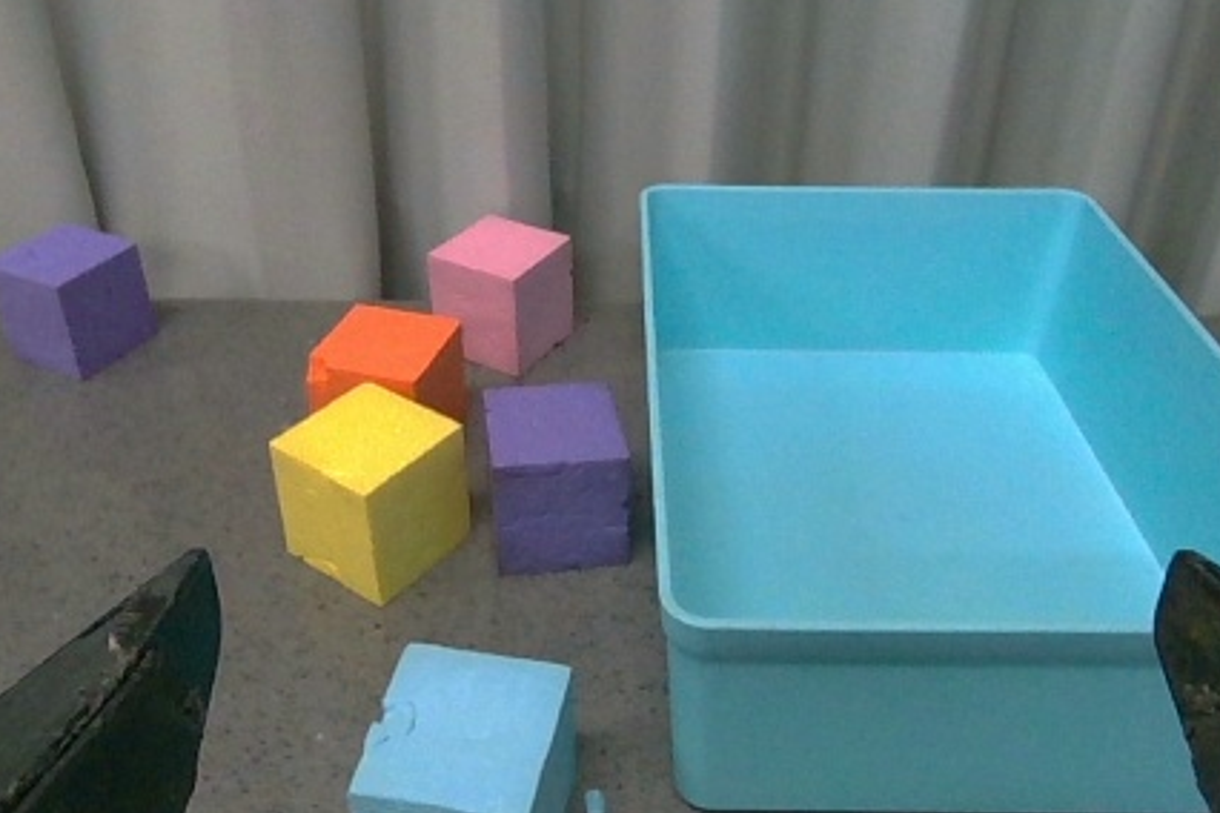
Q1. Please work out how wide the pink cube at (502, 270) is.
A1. Around 0.082 m

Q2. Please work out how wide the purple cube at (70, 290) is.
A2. Around 0.084 m

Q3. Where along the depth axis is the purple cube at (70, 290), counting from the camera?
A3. Around 0.624 m

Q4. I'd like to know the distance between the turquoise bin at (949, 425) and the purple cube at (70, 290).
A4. Around 0.480 m

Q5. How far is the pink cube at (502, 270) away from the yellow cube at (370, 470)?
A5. Around 0.190 m

